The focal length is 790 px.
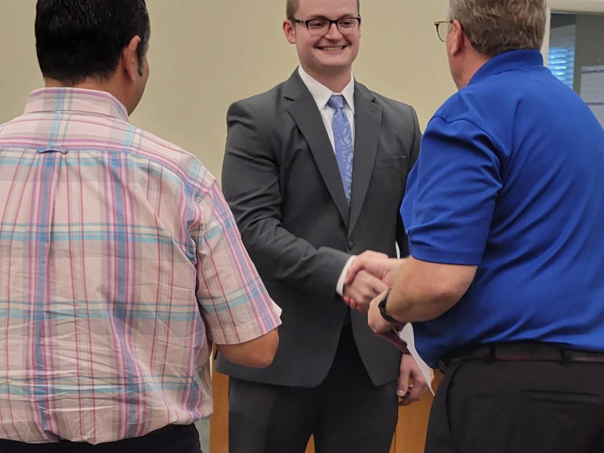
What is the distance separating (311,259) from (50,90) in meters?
0.83

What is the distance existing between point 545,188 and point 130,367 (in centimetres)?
70

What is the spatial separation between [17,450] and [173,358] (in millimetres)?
255

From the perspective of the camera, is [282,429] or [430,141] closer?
[430,141]

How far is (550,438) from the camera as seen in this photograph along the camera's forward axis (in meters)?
1.27

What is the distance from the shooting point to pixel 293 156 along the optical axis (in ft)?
6.33

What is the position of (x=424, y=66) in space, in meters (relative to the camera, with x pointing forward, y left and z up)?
(4.44, -0.70, 0.91)

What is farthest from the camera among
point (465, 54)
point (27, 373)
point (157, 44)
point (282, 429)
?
point (157, 44)

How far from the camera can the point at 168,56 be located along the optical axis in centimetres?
416

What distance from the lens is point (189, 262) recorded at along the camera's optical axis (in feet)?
3.73

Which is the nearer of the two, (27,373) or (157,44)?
(27,373)

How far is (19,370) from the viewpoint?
43.8 inches

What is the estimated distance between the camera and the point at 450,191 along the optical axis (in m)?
1.25

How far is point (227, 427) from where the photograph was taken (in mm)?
3263

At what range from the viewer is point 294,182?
1923 millimetres

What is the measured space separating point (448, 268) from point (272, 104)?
2.82 feet

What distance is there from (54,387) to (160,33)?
3302 mm

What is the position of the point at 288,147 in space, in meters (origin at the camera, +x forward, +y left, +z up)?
(1.93, 0.03, 0.19)

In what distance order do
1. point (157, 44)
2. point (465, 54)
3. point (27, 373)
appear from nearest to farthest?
point (27, 373) < point (465, 54) < point (157, 44)

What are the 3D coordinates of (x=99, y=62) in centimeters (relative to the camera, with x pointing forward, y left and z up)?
(116, 30, 24)

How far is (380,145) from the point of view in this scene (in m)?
2.01

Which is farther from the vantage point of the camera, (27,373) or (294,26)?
(294,26)

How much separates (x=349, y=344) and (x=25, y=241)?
102 cm
